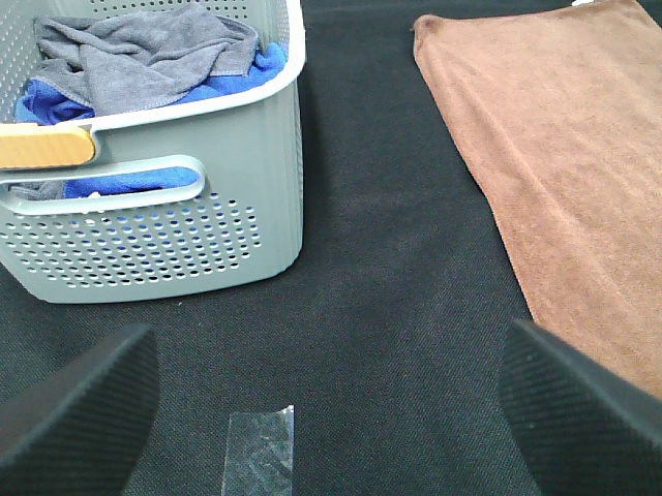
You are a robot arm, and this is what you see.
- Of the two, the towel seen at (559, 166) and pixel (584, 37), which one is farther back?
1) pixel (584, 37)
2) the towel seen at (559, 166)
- 1
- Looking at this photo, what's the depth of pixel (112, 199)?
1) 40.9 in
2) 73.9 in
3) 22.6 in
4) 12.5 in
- 4
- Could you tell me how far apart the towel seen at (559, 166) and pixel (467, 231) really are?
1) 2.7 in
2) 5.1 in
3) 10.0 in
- 2
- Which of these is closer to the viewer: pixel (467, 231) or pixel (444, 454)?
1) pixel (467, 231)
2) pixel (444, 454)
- 2
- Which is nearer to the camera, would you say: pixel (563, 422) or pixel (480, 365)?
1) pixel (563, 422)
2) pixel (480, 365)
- 1
